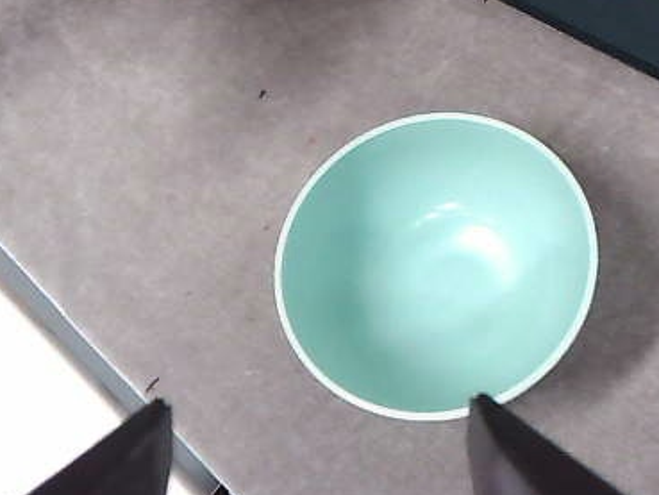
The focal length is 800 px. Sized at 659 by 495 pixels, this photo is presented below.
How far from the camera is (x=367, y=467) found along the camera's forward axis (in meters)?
0.33

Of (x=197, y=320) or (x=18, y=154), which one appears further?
(x=18, y=154)

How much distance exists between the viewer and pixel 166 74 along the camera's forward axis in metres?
0.45

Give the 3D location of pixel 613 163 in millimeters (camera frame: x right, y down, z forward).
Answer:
(121, -36, 345)

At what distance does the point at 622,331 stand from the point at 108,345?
0.24 m

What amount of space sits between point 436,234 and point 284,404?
0.329 ft

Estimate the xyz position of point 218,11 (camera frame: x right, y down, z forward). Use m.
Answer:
(-0.062, -0.133, 0.451)

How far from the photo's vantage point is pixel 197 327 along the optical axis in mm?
382

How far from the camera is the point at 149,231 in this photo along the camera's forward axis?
1.350 feet

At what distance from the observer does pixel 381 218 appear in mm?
354

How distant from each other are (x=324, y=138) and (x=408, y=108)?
0.04m

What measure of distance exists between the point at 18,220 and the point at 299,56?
7.05 inches

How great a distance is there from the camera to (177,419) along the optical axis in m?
0.37

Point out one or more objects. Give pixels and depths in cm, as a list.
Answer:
- green bowl (436,265): 35.4 cm

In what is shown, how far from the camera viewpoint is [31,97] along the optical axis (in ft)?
1.56

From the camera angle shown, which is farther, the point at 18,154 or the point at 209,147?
the point at 18,154

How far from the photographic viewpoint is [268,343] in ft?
1.21
